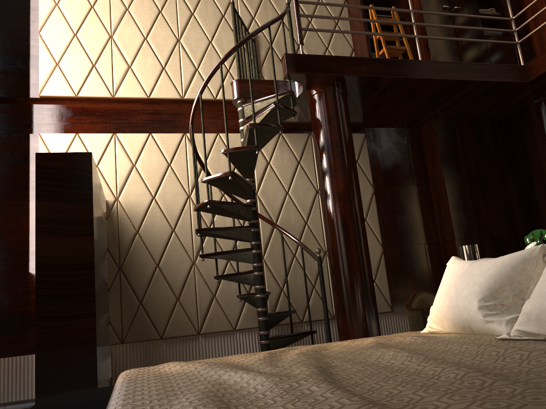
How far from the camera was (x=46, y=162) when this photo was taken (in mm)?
2726

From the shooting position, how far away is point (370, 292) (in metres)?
3.39

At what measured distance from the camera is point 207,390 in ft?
3.58

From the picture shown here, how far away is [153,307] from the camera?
3854mm

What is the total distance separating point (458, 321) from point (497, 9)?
476 centimetres

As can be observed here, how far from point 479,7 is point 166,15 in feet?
11.2

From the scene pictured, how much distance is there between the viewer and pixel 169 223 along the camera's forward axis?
160 inches

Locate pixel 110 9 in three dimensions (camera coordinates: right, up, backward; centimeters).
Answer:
(-150, 180, -435)

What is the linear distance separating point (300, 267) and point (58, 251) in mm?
2204

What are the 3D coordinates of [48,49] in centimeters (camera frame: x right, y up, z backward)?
(-196, 135, -412)

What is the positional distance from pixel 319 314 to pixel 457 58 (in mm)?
2882

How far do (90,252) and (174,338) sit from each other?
146cm

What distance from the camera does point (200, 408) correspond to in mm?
857

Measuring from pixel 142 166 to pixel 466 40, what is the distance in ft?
9.84

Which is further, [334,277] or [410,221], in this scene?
[410,221]

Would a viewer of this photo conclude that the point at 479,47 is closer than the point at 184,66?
No

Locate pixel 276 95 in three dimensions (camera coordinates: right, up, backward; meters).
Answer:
(0.03, 0.82, -3.53)

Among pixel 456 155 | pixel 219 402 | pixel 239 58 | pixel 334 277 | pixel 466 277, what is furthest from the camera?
pixel 456 155

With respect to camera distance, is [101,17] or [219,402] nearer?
[219,402]

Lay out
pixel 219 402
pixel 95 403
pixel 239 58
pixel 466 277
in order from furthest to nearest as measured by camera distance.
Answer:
pixel 239 58 → pixel 466 277 → pixel 95 403 → pixel 219 402

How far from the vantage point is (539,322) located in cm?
129

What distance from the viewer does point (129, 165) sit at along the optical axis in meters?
4.06

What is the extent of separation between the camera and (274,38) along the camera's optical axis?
4.75 meters
